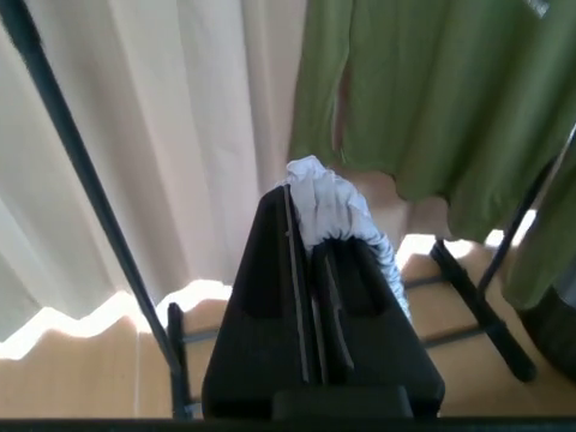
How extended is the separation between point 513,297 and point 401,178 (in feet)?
0.916

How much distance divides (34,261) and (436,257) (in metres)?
0.997

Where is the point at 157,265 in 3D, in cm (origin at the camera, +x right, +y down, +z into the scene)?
(-32.1, 12.2, 93.7)

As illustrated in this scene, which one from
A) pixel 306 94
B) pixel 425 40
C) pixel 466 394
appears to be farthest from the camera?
pixel 466 394

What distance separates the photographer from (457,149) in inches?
23.24

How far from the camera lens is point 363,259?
0.304 feet

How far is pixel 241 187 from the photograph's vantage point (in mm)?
747

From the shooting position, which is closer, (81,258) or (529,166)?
(529,166)

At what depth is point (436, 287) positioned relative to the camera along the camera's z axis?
1035mm

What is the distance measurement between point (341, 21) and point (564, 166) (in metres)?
0.353

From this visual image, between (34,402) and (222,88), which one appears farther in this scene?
(34,402)

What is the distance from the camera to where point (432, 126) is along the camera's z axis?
570 mm

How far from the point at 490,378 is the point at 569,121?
0.612 m

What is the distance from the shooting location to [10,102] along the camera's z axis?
591mm

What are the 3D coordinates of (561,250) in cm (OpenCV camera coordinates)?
(39.8, 5.0, 58.9)

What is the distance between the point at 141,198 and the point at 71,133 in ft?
1.176

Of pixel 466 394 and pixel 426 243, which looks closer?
pixel 466 394

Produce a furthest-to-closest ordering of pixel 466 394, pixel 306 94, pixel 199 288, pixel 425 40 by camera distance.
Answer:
pixel 199 288 > pixel 466 394 > pixel 306 94 > pixel 425 40

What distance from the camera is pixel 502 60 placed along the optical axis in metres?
0.479

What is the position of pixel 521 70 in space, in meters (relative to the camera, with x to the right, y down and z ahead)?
(0.270, -0.170, 0.466)

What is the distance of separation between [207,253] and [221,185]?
0.287 metres

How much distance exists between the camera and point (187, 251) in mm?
986

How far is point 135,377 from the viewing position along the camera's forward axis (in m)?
0.892
